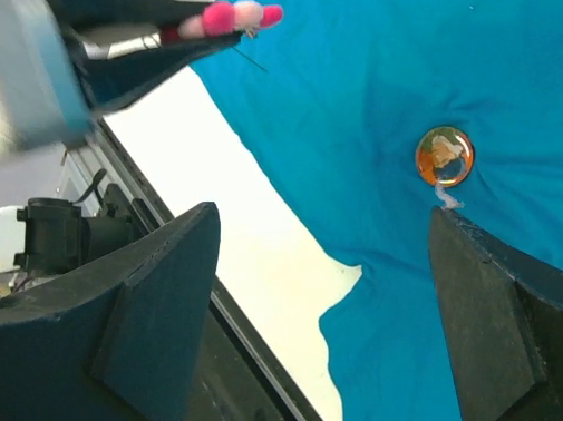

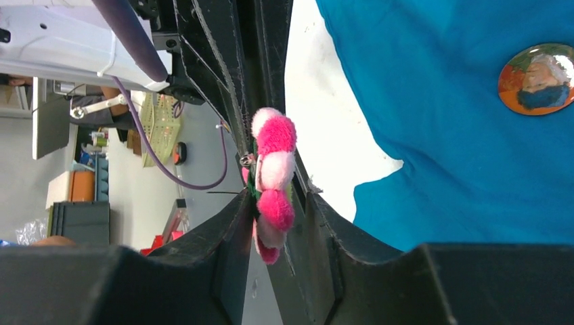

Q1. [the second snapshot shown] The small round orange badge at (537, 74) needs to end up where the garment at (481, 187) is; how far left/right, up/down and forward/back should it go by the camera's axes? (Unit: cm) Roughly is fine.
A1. left 2, down 7, forward 3

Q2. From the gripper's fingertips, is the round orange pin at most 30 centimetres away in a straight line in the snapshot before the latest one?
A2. Yes

